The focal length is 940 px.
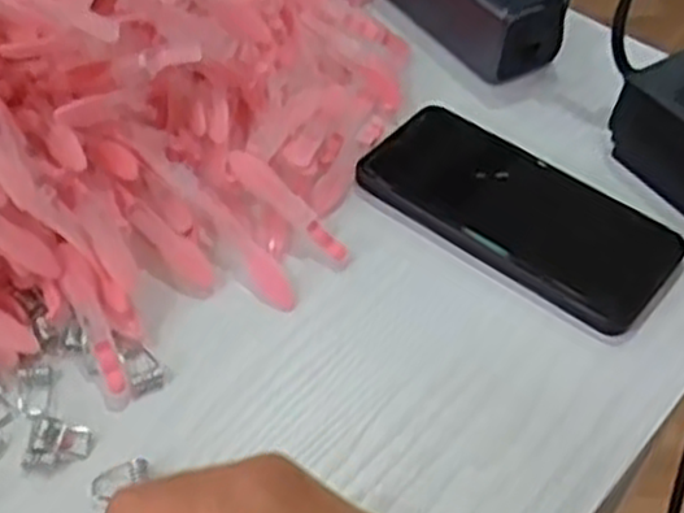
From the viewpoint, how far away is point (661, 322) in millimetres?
451

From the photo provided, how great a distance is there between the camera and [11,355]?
399 mm

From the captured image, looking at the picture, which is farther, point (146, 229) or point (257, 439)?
point (146, 229)

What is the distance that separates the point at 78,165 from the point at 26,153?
0.023 m

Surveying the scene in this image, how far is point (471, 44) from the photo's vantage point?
56.8 cm

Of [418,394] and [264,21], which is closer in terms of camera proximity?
[418,394]

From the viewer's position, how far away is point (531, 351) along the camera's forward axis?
43.5 centimetres

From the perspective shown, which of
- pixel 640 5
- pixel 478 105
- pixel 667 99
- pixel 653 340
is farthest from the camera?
pixel 640 5

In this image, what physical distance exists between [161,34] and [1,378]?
0.189m

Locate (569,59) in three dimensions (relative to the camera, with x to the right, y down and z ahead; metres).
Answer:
(0.141, -0.122, 0.589)

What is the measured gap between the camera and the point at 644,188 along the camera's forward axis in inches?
20.09

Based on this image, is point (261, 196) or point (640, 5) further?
point (640, 5)

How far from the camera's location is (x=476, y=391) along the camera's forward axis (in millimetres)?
414

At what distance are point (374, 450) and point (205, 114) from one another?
20.1cm

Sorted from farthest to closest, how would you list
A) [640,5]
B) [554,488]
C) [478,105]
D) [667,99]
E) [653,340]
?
1. [640,5]
2. [478,105]
3. [667,99]
4. [653,340]
5. [554,488]

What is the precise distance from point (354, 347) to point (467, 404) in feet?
0.184

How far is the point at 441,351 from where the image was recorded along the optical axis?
42.8 centimetres

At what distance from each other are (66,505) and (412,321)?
0.561 ft

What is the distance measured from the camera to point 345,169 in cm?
50.0

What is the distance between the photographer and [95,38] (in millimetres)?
435

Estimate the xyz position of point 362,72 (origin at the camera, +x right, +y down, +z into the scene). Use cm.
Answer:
(1.2, -10.6, 54.1)

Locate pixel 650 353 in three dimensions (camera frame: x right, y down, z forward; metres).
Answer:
(0.141, 0.045, 0.436)

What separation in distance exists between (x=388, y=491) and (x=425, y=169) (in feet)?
0.607
